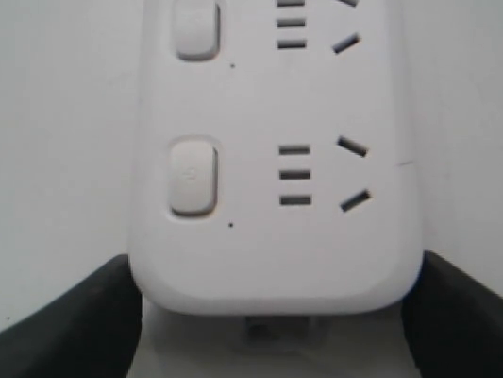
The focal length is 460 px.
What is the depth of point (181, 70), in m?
0.11
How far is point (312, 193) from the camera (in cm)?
9.9
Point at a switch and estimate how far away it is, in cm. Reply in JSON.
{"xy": [197, 9], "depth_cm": 11.2}
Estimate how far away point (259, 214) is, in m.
0.10
